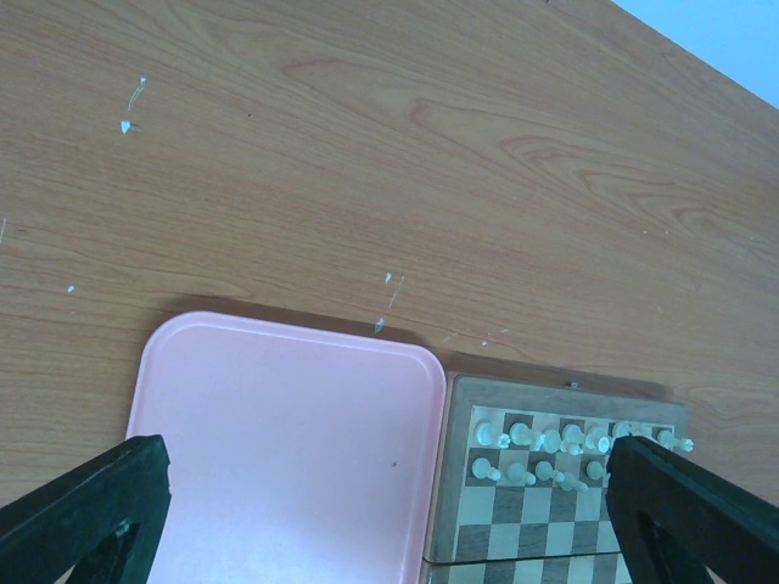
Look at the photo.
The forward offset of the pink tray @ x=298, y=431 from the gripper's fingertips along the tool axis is nineteen centimetres.
